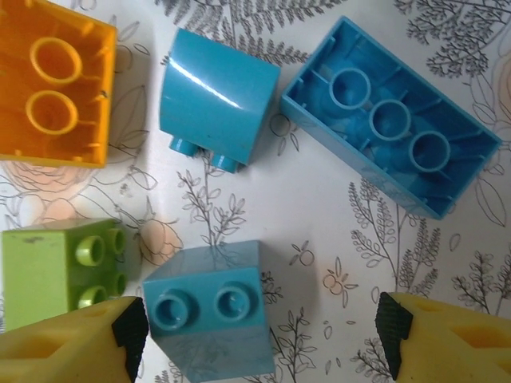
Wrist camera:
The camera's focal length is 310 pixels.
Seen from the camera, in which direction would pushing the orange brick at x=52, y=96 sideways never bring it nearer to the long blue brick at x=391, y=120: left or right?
left

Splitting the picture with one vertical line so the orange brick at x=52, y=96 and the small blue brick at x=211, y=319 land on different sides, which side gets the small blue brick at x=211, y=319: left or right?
right

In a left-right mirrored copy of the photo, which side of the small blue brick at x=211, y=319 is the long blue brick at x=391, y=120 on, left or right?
left

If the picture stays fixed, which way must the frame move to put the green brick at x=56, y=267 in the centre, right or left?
left

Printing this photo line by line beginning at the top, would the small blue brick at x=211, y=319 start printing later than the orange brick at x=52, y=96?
yes

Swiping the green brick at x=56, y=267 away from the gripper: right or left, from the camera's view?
left

